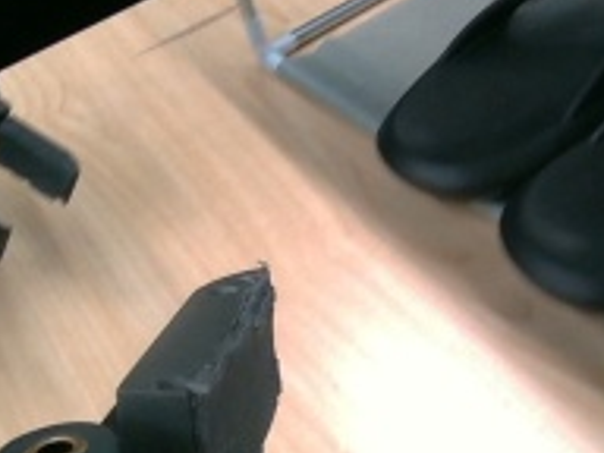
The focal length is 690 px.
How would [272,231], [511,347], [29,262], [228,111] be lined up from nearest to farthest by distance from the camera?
[511,347] → [272,231] → [29,262] → [228,111]

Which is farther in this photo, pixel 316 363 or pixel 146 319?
pixel 146 319

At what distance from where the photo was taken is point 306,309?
313mm

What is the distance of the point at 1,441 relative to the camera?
1.015 feet

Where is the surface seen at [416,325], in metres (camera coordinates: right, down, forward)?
(0.050, 0.043, 0.289)

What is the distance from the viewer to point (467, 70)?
1.116 feet

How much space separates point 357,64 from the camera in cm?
42.7

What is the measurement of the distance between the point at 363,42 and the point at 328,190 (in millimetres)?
130

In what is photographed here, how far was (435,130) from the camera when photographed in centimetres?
31.5

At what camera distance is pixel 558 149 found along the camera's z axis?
0.956ft

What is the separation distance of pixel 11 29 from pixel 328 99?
906mm

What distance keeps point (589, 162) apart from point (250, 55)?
26.4cm

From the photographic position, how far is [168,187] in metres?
0.400

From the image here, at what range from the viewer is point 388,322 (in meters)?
0.295

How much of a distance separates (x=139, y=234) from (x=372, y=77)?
16.2 cm

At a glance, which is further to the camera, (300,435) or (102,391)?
(102,391)

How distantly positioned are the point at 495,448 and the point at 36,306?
0.784 feet

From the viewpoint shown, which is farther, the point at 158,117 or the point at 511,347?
the point at 158,117

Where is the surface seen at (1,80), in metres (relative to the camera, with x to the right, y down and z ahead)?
(-0.211, -0.103, 0.533)

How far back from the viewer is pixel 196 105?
1.473 ft

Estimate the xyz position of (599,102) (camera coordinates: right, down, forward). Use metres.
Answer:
(0.132, -0.056, 0.294)

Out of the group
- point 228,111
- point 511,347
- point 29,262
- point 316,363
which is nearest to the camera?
point 511,347

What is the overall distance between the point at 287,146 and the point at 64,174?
0.121m
